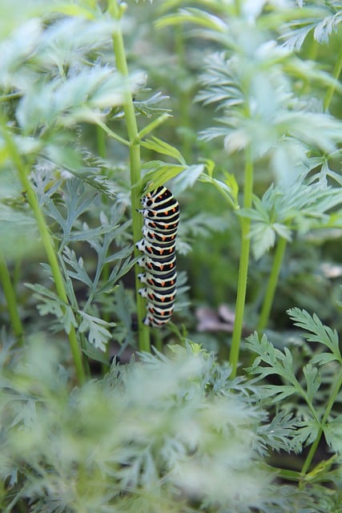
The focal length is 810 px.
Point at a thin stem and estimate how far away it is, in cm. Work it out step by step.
Pixel: (243, 264)
Opposite edges: (233, 376), (249, 148)
Apparent size = sqrt((249 - 233)^2 + (376 - 148)^2) = 229 px
Actual size ≈ 6.2 cm
Distance = focal length * actual size / apparent size = 810 * 6.2 / 229 = 21.9 cm
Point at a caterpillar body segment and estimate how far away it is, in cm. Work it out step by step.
Pixel: (158, 255)
Opposite edges: (158, 327), (161, 186)
Apparent size = sqrt((161 - 158)^2 + (327 - 186)^2) = 141 px
Actual size ≈ 4.2 cm
Distance = focal length * actual size / apparent size = 810 * 4.2 / 141 = 24.1 cm
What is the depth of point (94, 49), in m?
0.246
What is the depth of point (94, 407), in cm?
19.2
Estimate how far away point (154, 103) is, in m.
0.232
